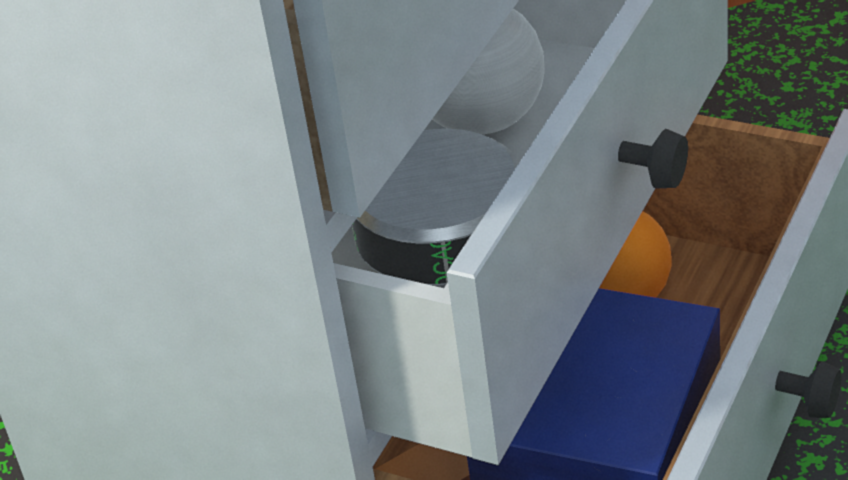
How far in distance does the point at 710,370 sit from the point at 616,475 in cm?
9.7

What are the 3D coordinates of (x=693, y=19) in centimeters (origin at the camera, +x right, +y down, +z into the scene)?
(13.3, -10.9, 90.0)

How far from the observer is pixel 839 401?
0.97 meters

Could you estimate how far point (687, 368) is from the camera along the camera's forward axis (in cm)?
85.1

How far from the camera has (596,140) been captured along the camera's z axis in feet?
2.63

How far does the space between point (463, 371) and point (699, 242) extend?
34.6cm

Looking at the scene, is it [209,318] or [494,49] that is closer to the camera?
[209,318]

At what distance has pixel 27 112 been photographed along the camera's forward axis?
2.370 feet

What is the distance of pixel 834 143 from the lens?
3.077ft

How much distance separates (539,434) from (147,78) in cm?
26.3

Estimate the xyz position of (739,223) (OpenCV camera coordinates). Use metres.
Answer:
(0.178, -0.009, 1.029)

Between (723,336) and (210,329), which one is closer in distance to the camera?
(210,329)

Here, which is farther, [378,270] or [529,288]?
[378,270]

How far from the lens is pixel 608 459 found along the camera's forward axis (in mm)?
813

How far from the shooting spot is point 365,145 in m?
0.70

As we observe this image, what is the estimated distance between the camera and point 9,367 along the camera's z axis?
2.783 feet

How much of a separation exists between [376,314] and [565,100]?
0.13 meters

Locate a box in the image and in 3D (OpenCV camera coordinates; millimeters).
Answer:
(616, 394), at (89, 71, 843)
